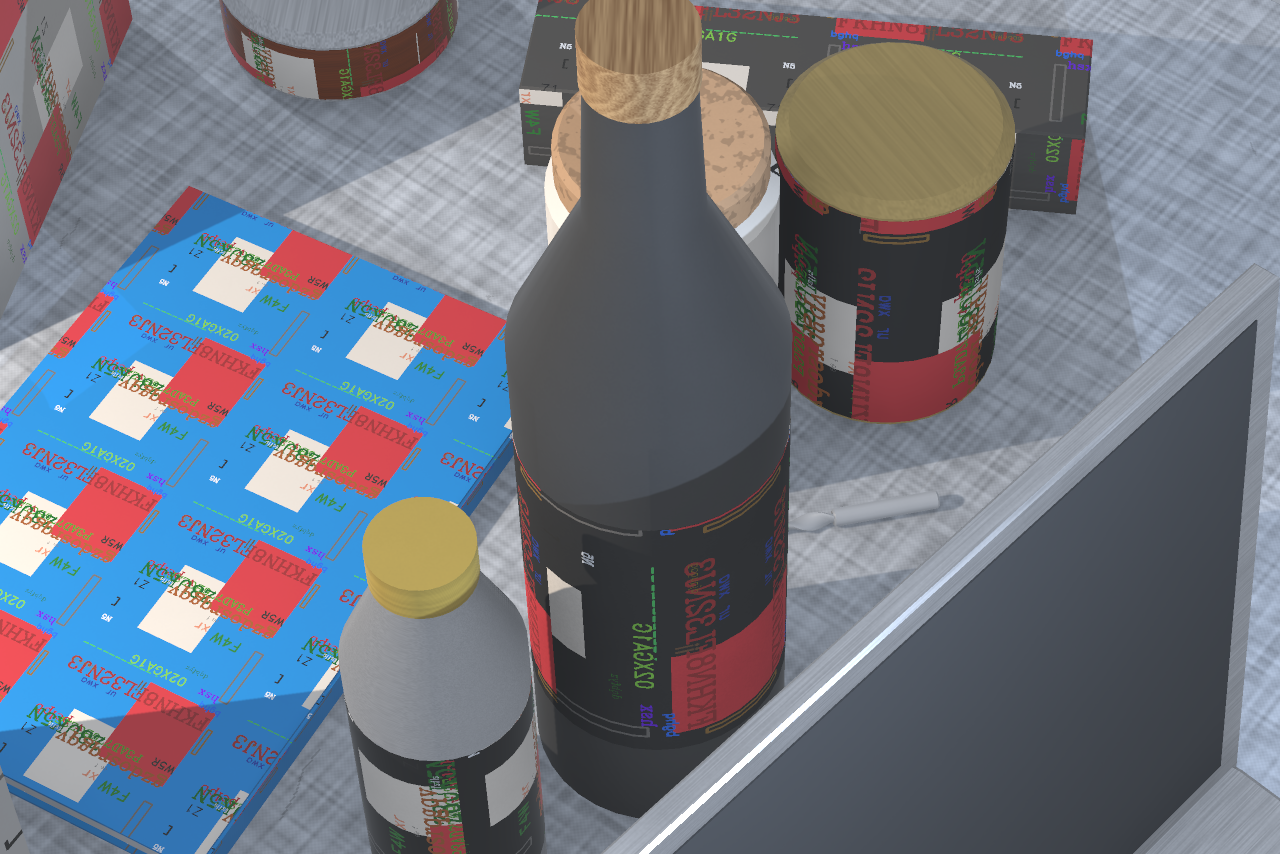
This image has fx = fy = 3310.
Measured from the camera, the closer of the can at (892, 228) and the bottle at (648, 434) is the bottle.
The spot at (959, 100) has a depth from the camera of 102.3 cm.
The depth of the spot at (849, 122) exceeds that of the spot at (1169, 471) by 17.8 cm.
